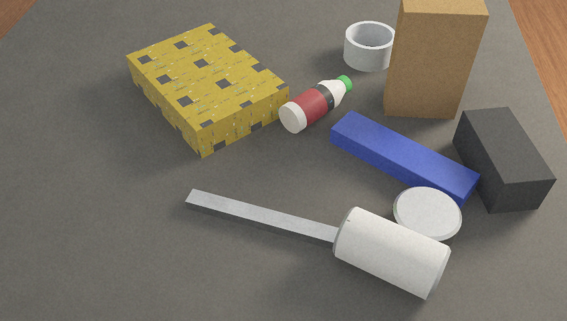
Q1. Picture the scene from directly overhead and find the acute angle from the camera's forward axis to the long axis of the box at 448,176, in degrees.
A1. 49

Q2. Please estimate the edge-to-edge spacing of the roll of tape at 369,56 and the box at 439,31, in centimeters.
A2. 7.5

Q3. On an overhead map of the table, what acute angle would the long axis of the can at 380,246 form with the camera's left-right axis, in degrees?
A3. 30

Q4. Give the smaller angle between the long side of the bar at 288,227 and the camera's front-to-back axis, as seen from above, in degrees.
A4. 70

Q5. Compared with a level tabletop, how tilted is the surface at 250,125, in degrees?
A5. 90

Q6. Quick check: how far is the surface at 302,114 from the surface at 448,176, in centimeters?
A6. 22.6

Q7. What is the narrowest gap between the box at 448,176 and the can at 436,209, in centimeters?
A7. 0.7

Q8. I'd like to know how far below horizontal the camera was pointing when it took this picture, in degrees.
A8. 47

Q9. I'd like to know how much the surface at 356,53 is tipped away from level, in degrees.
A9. 90

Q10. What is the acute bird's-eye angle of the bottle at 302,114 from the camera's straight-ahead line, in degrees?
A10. 48

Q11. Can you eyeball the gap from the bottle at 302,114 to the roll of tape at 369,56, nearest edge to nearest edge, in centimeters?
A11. 7.0

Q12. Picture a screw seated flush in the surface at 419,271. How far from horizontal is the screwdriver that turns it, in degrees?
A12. 46

